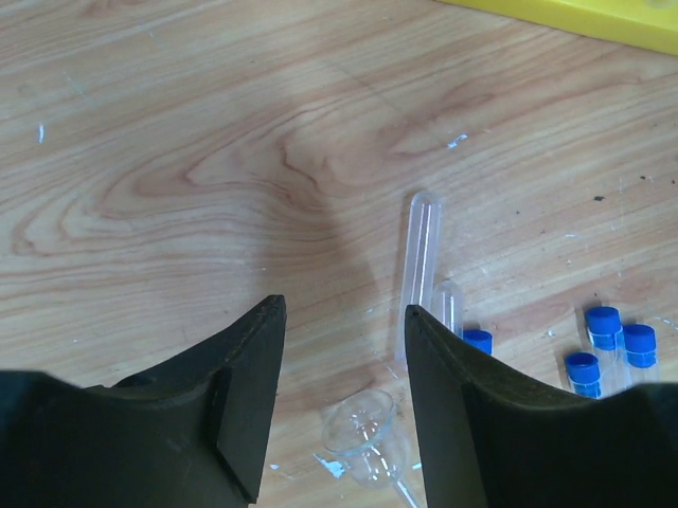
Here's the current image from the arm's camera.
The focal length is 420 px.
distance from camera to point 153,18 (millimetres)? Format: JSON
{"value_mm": 155}
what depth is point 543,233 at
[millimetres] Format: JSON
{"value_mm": 181}
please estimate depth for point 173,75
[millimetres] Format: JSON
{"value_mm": 159}
